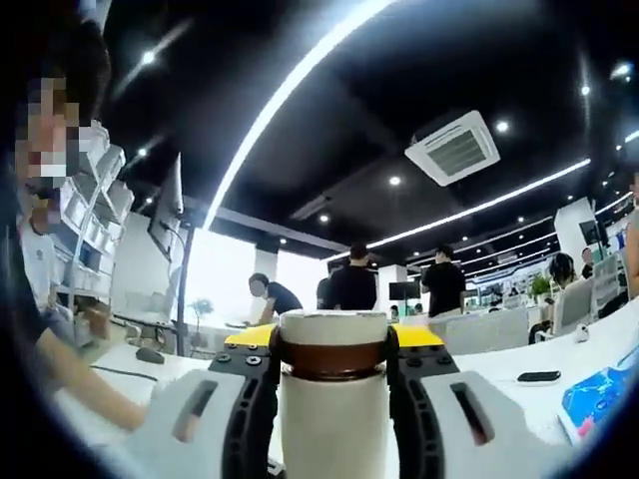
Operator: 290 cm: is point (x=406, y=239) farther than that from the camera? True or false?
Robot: true
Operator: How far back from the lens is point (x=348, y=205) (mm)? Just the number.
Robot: 3580
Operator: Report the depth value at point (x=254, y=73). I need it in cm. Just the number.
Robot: 149.8
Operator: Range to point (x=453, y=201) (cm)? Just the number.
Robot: 326.5
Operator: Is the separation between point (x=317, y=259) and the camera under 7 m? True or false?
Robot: true
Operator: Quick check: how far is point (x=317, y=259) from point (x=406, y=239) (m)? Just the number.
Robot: 2.384
